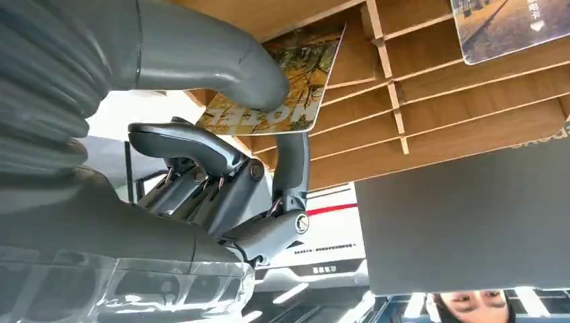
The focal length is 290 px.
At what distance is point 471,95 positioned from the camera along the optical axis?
199mm

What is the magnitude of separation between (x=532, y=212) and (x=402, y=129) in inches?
5.65

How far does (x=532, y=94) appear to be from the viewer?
0.182 metres

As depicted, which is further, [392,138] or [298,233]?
[392,138]

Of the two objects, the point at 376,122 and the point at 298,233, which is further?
the point at 376,122

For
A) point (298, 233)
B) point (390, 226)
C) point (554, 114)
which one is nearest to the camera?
point (298, 233)

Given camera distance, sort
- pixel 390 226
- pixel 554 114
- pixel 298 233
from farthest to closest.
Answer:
pixel 390 226
pixel 554 114
pixel 298 233

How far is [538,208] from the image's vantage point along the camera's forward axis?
242mm

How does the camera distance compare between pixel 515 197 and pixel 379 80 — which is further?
pixel 515 197

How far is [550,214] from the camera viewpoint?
9.35 inches

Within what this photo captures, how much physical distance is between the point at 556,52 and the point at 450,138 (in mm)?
80

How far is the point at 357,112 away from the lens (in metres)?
0.203

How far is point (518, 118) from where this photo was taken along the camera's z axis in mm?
204

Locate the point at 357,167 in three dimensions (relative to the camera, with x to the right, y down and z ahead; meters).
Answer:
(0.062, 0.003, 0.250)

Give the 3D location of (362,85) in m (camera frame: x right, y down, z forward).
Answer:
(0.047, -0.047, 0.176)

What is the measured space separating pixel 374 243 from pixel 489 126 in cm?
14.5

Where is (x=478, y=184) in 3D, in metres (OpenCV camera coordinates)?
(0.176, 0.019, 0.262)

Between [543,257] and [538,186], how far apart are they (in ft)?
0.192

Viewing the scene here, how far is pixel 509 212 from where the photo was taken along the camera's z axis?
0.249m

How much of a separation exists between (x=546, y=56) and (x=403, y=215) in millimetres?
168

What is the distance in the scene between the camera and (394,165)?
0.779 ft

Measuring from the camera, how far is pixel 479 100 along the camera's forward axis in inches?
7.74

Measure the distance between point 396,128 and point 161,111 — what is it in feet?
0.894
